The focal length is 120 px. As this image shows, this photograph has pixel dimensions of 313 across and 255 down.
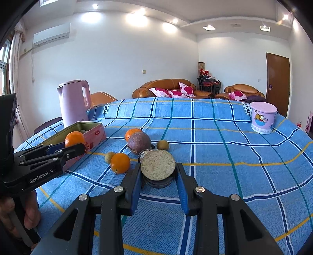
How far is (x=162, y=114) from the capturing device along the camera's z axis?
0.45m

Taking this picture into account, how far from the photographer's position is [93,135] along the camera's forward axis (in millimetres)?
287

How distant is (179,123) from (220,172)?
0.777ft

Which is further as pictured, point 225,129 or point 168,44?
point 168,44

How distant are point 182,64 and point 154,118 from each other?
3.75 meters

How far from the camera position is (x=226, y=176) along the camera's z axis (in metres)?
0.17

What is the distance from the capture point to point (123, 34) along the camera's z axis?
6.350 feet

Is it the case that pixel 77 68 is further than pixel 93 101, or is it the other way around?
pixel 77 68

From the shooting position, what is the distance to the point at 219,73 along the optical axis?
11.224ft

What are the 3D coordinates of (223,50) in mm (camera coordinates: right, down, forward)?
(2276, -2948, 2961)

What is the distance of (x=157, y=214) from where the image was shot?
0.13m

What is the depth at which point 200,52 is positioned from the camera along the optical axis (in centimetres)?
359.8

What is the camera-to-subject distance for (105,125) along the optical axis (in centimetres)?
43.8

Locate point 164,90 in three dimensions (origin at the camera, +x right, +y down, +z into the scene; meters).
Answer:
(0.140, -0.928, 2.426)

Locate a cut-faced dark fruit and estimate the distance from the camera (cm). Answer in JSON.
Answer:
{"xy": [158, 165], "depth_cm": 10.6}

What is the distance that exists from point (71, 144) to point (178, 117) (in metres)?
0.35

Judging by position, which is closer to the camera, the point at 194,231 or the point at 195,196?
the point at 195,196

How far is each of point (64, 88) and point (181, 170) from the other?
56.1 centimetres
